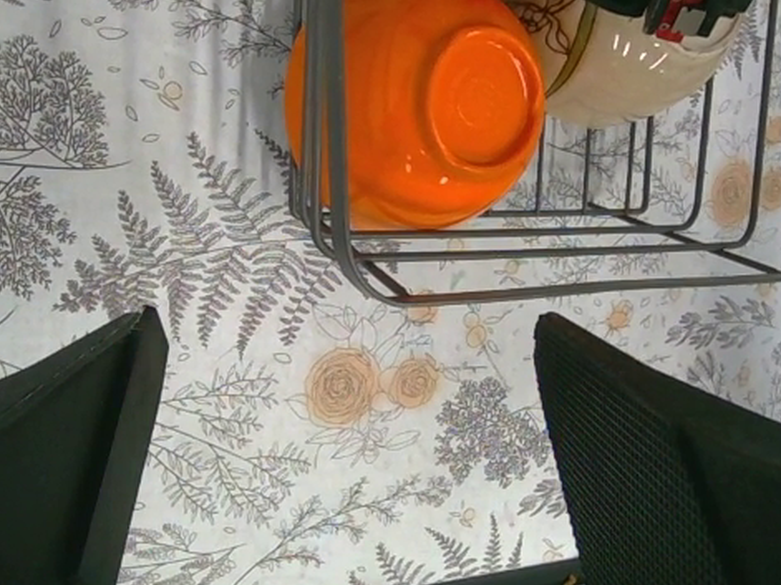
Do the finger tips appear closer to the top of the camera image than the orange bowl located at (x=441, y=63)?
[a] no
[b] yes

[a]

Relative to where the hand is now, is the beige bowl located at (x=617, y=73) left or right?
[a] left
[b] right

[b]

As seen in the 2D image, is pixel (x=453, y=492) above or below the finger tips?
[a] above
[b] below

[b]

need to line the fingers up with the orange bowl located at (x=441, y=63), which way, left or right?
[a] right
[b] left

[a]

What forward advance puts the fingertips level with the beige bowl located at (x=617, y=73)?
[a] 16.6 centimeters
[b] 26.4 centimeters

[a]

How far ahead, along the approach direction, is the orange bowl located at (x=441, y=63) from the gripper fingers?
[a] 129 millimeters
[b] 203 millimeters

[a]

